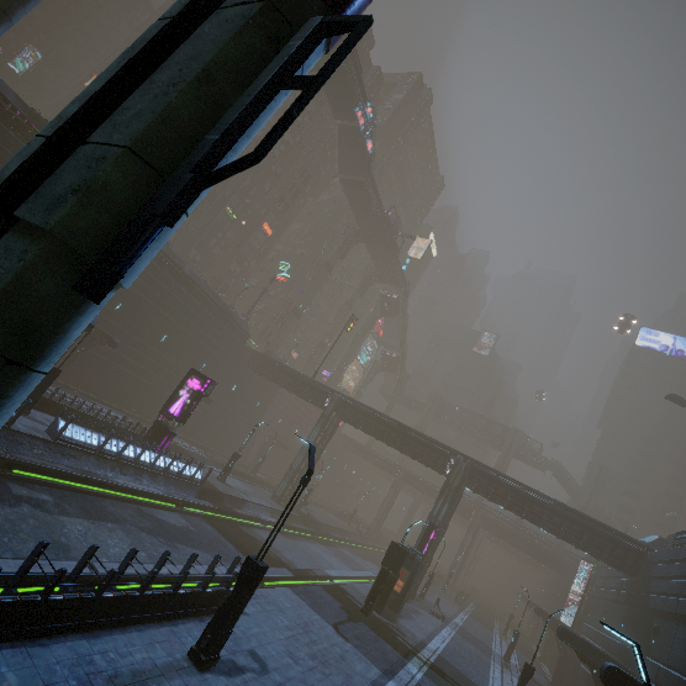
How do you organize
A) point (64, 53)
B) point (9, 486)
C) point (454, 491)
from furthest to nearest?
point (64, 53), point (454, 491), point (9, 486)

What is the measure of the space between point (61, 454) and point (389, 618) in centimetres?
1986

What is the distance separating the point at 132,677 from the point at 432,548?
2938cm

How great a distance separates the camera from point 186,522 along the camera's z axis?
2129 centimetres

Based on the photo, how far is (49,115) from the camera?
6122 cm

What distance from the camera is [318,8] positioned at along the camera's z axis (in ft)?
13.0

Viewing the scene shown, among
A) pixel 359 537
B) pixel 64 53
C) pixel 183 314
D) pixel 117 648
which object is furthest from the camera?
pixel 64 53

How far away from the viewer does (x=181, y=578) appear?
10.0 meters

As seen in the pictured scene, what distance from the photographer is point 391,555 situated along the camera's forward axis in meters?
23.3

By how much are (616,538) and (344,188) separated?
48.0 m

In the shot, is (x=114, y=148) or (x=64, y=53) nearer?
(x=114, y=148)

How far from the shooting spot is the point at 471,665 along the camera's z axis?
24.7 m

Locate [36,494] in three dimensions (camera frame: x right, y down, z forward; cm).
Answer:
(-1143, 562, 1431)

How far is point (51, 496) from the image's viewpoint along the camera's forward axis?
14.8 m

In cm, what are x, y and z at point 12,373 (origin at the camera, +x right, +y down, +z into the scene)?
(-248, 23, 288)

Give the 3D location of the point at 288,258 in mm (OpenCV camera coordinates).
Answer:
(-9520, -14500, 67274)

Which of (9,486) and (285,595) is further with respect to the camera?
(285,595)

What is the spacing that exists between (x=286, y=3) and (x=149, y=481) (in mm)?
23518

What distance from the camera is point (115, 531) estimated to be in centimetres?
1539

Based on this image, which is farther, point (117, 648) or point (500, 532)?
point (500, 532)

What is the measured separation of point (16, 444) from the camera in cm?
1556

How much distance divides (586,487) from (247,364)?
61.3 meters

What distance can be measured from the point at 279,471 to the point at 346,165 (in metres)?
45.7
